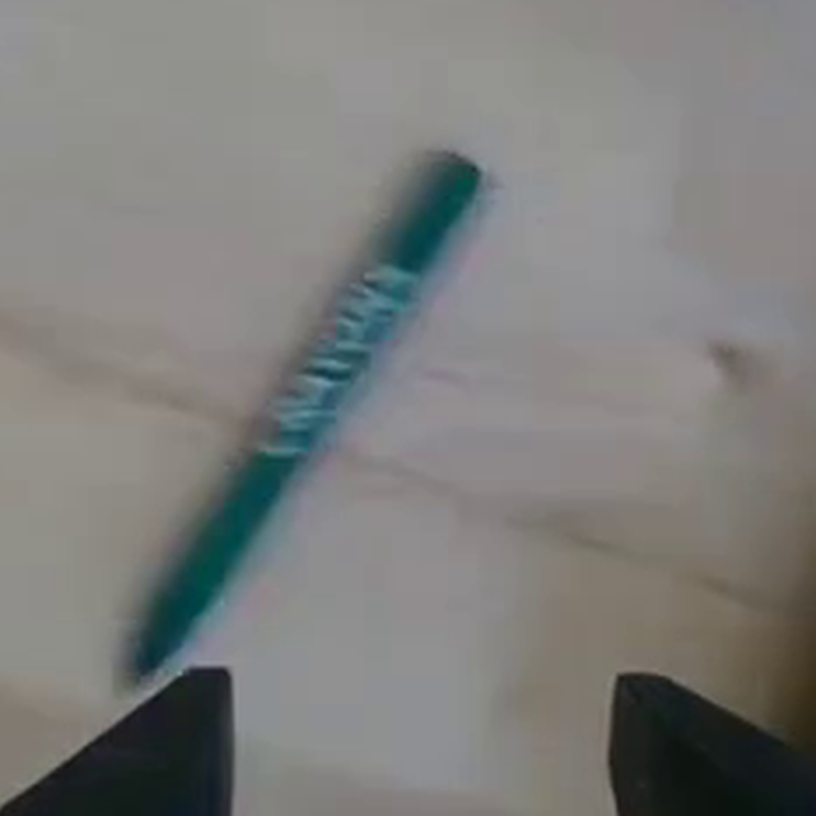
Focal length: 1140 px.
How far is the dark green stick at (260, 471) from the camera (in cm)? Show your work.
Real size ≈ 9.0 cm
Edges: (126, 672), (469, 161)
Size in pixels = sqrt((469 - 126)^2 + (672 - 161)^2) = 615 px
Depth = focal length * real size / size in pixels = 1140 * 9.0 / 615 = 16.7 cm
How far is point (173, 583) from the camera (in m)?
0.164
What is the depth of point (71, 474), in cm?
15.7
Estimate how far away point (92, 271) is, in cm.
15.3
